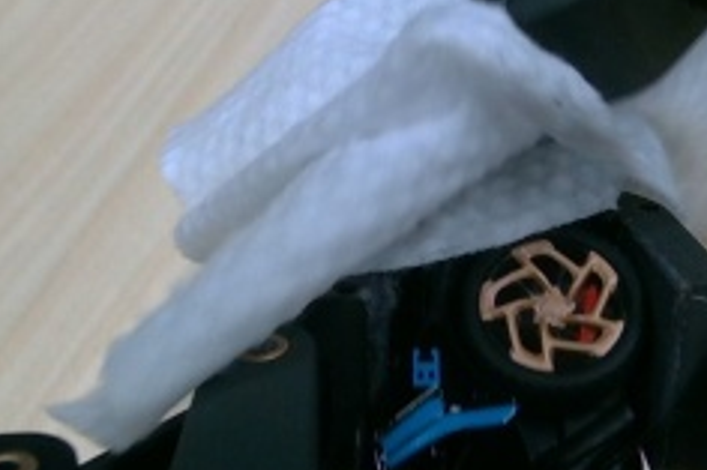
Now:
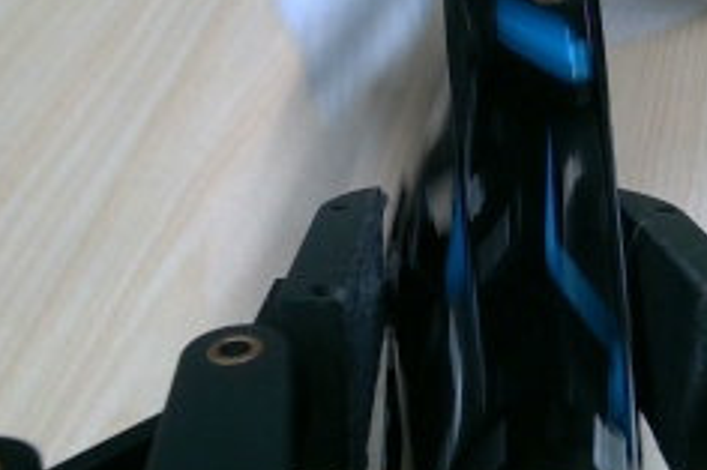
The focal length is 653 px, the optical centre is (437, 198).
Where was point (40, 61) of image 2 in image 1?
[0, 129]
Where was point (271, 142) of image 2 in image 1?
hidden
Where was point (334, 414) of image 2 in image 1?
on the gripper
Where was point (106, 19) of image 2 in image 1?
[74, 90]
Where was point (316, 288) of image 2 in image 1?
on the gripper
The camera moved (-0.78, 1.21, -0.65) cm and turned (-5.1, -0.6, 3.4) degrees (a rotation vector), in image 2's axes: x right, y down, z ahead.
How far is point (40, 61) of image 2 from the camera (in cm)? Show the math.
Match in image 1: (0, 129)
Lens distortion: small
Without the rotation = (0, 129) rotated by (5.1, 0.6, -3.4) degrees = (0, 96)
Disparity in x = 0 - 40 = -40 px
Pixels from centre = 0 - 437 = -437 px
Depth = (focal length * move right - pixels from centre * move ahead) / disparity = (653 * (-0.78) - (-437) * (-0.65)) / (-40) = (-509.34 - 284.05) / (-40) = -793.39 / (-40) = 19.8 cm
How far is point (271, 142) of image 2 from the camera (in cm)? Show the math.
Match in image 1: hidden, so can't triangulate
Depth ≈ 17.5 cm
